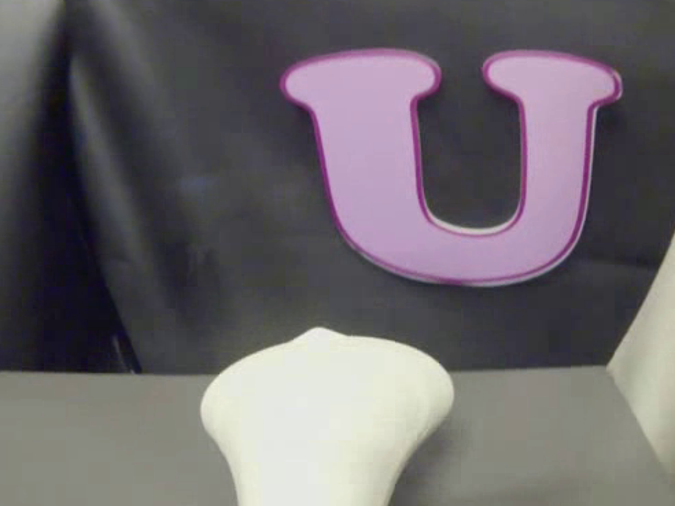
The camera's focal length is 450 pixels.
Input: Which of the black booth wall at (198, 191) and the grey table at (33, 492) is at the greater distance from the camera?
Output: That would be the black booth wall.
Input: How far is the spot at pixel (501, 327) from where the picture was taken?
Output: It's about 54.4 cm away.
Input: What depth would a depth sensor at the camera report for the spot at pixel (177, 67)?
Output: 49.8 cm from the camera.
